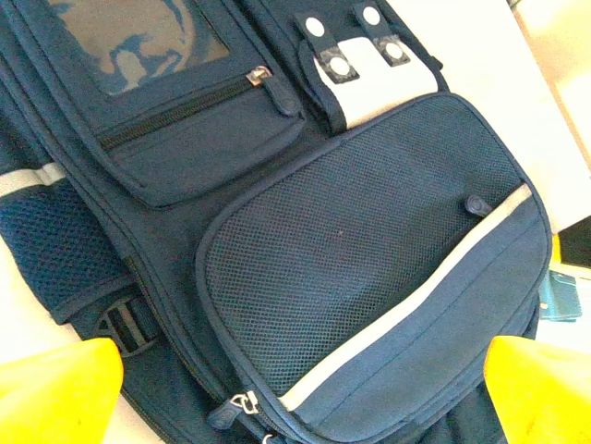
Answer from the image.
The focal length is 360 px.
The point at <181, 92> appears at a camera distance of 8.0 inches.
The point at <241, 258> sits 7.4 inches from the camera.
The depth of the point at <32, 381> is 2.7 inches.
The camera depth at the point at <356, 243> is 8.4 inches.
Of the point at <172, 257> and the point at <549, 198>, the one farther from the camera is the point at <549, 198>.
The point at <549, 198> and the point at <447, 372> sit about 15.7 inches from each other.
